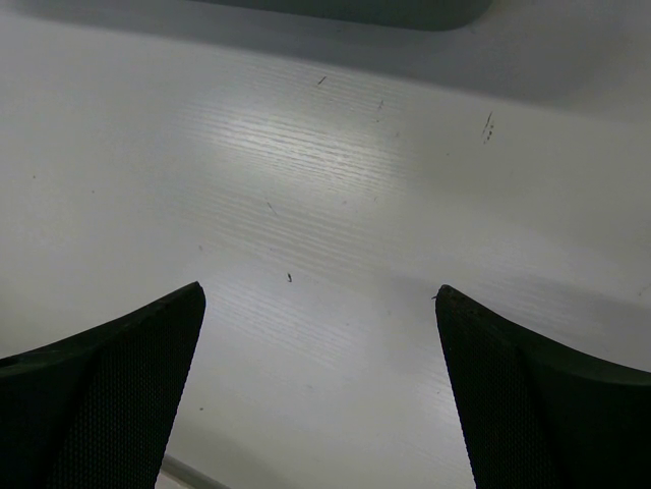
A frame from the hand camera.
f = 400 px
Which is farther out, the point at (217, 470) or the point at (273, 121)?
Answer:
the point at (217, 470)
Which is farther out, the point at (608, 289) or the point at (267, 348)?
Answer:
the point at (267, 348)
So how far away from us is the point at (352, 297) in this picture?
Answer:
about 28.9 cm
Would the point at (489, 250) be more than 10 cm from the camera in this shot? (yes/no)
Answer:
yes
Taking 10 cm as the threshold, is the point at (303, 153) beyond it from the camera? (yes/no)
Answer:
yes
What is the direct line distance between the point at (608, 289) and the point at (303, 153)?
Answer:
about 21.5 cm
